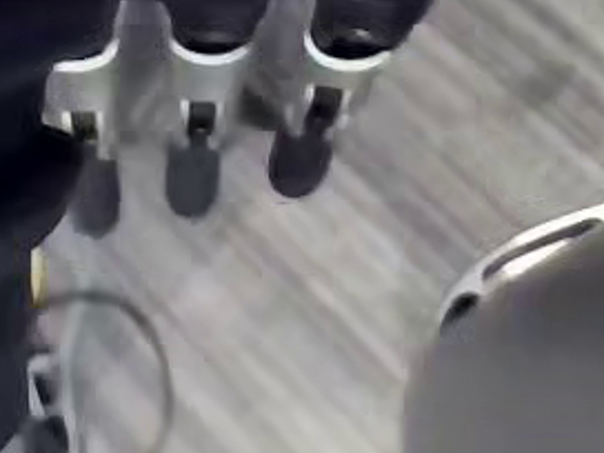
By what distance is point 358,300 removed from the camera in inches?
23.65

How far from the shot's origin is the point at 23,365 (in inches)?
2.86

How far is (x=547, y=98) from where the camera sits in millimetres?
566

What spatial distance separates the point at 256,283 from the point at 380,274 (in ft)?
0.381

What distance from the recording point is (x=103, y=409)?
26.72 inches

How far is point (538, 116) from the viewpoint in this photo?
1.859 feet

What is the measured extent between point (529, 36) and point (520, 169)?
0.099 metres

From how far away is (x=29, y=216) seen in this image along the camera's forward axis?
0.197ft

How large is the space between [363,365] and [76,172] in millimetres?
548

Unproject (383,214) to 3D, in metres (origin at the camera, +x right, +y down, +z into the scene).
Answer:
(0.066, -0.009, 0.600)

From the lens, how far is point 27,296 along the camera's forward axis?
0.069 meters

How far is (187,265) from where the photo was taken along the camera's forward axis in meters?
0.662

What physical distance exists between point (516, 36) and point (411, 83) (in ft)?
0.261

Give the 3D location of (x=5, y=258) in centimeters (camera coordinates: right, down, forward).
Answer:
(-2.8, 0.3, 6.0)

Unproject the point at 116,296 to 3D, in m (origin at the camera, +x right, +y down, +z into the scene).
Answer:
(-0.195, 0.071, 0.685)

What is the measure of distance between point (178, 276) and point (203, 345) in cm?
7.4

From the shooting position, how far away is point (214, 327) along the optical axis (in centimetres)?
64.6
